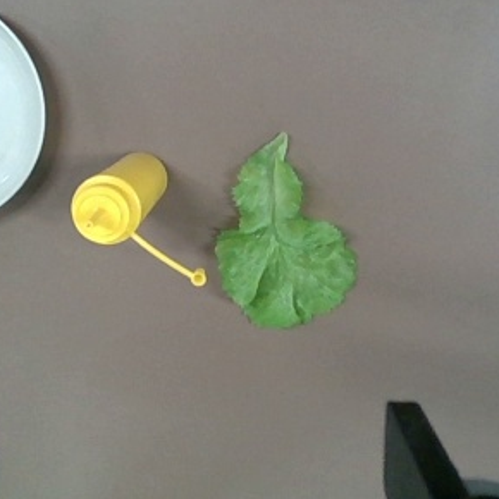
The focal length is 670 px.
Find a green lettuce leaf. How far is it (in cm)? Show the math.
Pixel: (288, 262)
Edges: (238, 182), (314, 317)
Size in pixels = √((314 - 238)² + (317 - 182)²) = 155 px
Physical size ≈ 13.9 cm
Distance from the camera = focal length × physical size / size in pixels = 670 × 13.9 / 155 = 60.1 cm
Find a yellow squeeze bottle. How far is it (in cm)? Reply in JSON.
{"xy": [110, 202], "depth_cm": 43.3}
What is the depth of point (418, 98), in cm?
56.5
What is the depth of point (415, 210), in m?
0.582
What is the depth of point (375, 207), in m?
0.583
